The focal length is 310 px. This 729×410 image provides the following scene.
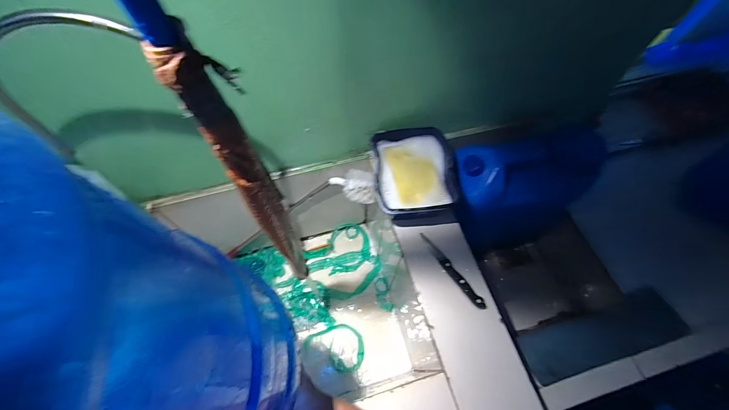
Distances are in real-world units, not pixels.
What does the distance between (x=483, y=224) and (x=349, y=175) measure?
552 mm

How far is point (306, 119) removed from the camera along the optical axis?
25.67 inches

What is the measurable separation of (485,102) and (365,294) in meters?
0.719

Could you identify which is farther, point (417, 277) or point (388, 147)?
point (388, 147)

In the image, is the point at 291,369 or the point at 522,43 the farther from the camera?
the point at 522,43

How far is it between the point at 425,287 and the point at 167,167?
1.990 ft

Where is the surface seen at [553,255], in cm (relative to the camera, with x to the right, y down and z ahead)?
(59.6, 16.0, 98.6)

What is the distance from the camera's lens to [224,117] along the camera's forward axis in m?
0.254

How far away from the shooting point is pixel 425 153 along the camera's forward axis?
689 millimetres

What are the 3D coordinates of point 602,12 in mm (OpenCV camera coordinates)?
(550, -445, 721)

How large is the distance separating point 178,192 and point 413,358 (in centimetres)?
72.9

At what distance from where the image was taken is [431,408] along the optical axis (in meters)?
0.509

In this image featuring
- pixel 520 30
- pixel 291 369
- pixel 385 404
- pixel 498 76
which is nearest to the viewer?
pixel 291 369

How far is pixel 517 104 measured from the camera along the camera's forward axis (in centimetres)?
93.9

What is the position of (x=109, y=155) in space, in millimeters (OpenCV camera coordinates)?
(-476, -92, 582)

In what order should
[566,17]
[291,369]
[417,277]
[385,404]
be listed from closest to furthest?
[291,369]
[385,404]
[417,277]
[566,17]

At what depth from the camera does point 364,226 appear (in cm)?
105.1

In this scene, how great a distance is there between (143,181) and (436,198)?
0.614 metres

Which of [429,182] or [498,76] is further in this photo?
[498,76]

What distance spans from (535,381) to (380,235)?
0.553 metres

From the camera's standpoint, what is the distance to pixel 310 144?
672 mm

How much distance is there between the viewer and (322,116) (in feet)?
2.204

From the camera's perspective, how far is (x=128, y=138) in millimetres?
602
